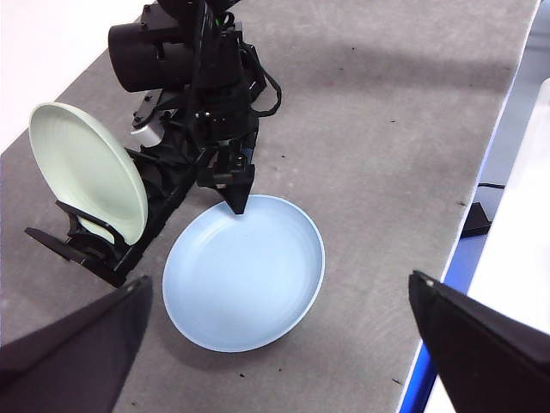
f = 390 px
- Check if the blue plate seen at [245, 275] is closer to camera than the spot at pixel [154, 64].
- no
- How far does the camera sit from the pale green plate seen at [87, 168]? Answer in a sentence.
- The camera is separated from the pale green plate seen at [87, 168] by 518 mm.
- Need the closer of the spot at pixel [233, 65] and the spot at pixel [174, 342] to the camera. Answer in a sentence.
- In the comparison between the spot at pixel [233, 65] and the spot at pixel [174, 342], the closer to the camera is the spot at pixel [233, 65].
